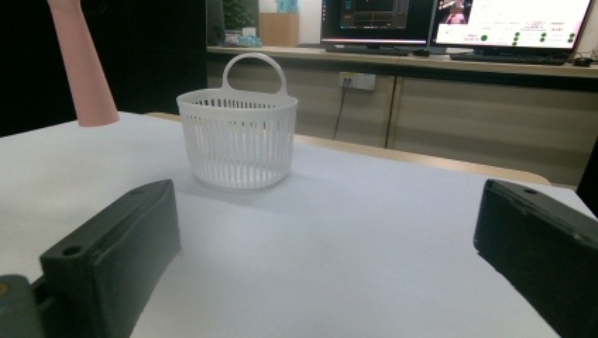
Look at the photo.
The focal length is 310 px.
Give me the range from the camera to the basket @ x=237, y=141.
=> I'd say 12.4 inches.
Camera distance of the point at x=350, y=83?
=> Close to 58.1 inches.
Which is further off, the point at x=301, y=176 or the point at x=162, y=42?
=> The point at x=162, y=42 is more distant.
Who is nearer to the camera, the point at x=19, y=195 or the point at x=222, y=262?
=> That's the point at x=222, y=262.
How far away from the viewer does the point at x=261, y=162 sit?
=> Depth: 13.1 inches.
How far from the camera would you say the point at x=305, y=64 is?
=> Estimated at 60.7 inches.
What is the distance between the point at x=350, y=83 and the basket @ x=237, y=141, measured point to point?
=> Somewhere around 49.6 inches.
